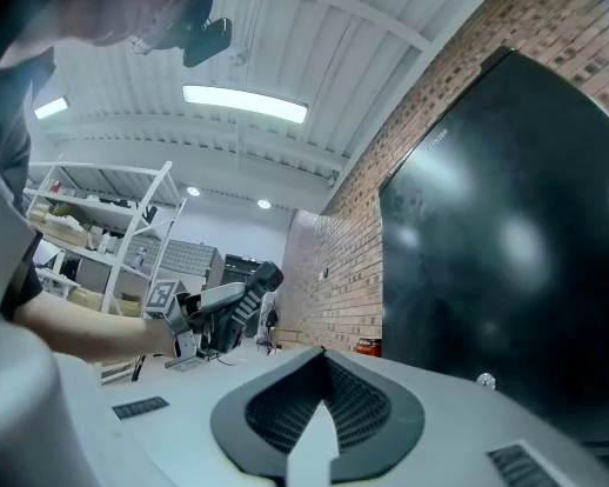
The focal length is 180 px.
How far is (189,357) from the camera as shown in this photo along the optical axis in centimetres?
21.6

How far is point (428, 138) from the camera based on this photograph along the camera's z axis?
0.820 ft

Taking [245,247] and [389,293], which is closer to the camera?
[389,293]

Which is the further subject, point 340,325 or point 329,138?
point 329,138

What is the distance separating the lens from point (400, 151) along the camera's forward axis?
99.1cm

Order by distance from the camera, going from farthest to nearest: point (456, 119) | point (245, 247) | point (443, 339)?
point (245, 247) → point (456, 119) → point (443, 339)

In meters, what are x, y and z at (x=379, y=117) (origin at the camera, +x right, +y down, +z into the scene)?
(0.646, -1.185, 1.384)

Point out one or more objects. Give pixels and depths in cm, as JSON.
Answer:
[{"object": "handset", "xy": [252, 285], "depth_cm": 29.1}]

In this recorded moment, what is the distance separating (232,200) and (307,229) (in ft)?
11.116

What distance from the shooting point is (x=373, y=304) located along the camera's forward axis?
0.910 m

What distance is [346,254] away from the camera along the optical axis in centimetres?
143.7

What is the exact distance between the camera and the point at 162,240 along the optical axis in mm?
1664

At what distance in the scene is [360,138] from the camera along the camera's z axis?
6.224 feet

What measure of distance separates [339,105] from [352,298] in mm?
1883

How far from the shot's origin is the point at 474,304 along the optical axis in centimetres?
12.8

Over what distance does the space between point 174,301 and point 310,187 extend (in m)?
2.352

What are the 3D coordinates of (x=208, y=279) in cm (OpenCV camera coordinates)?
(-146.5, 51.8, 255.2)

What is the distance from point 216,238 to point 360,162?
4.831m
